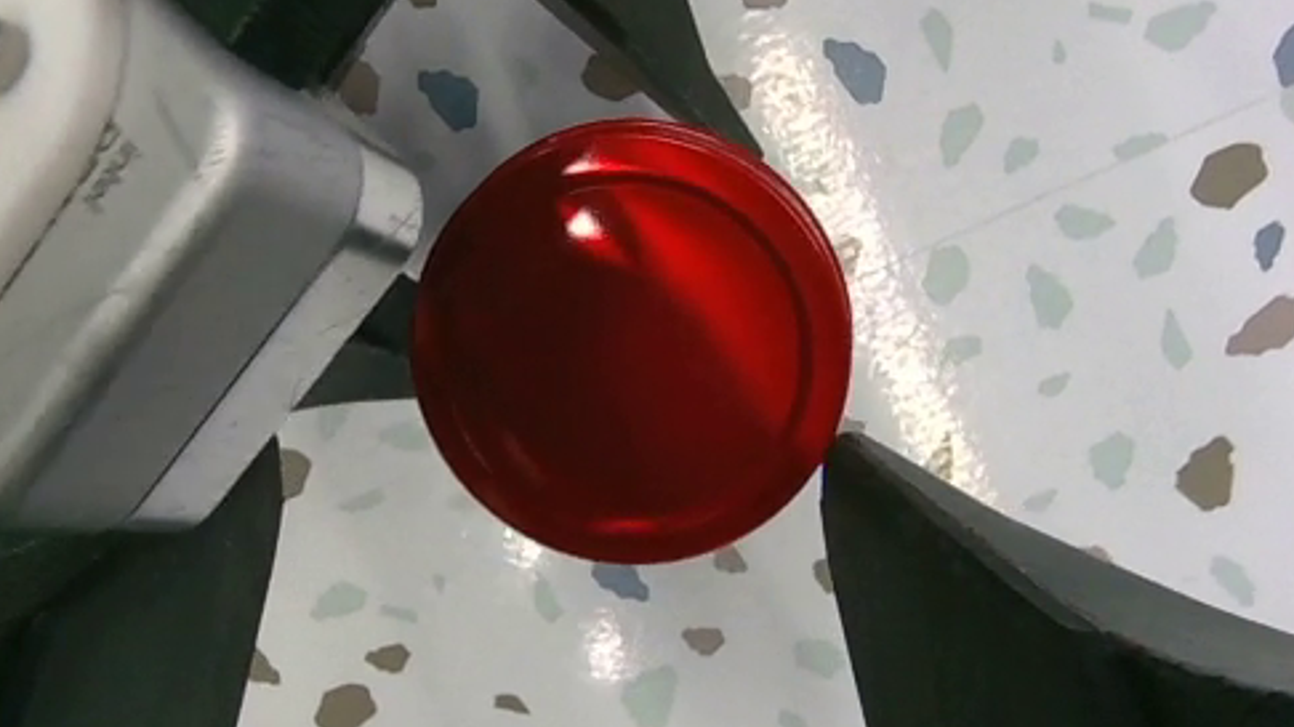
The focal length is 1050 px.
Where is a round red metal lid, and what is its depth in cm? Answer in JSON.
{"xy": [632, 328], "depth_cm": 14.8}
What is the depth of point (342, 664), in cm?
29.6
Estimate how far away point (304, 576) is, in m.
0.29
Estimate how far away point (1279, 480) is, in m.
0.27
